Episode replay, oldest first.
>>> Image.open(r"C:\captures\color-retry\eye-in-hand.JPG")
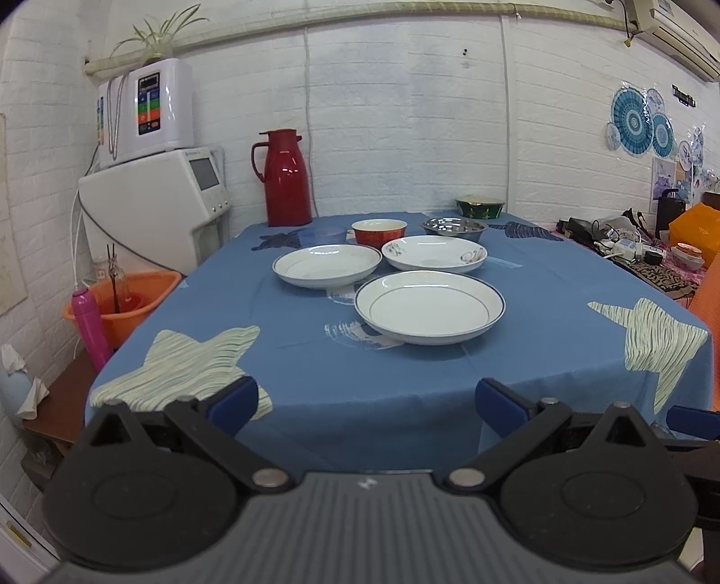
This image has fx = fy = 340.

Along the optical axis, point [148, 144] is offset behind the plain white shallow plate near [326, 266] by 143 mm.
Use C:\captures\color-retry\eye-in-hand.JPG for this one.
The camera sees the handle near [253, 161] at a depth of 889 mm.
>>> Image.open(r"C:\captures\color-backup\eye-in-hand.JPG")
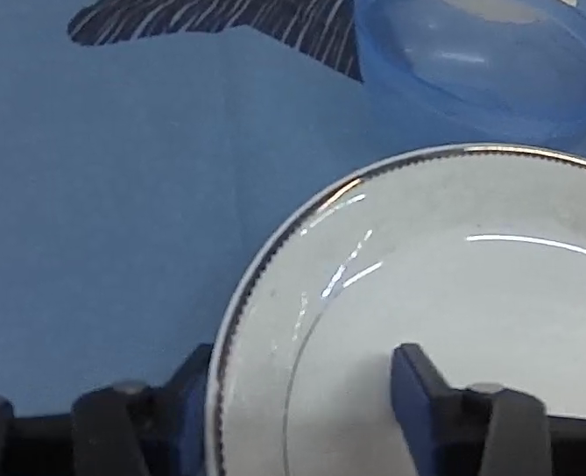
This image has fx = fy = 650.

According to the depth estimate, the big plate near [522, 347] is 178 mm from the camera.
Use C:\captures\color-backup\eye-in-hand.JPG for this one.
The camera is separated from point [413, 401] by 124 mm.
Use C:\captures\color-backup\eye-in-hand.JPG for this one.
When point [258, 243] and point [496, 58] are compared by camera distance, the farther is point [496, 58].
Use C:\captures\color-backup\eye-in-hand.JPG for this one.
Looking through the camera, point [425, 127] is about 215 mm away.
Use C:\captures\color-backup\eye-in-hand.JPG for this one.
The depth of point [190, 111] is 243 mm.
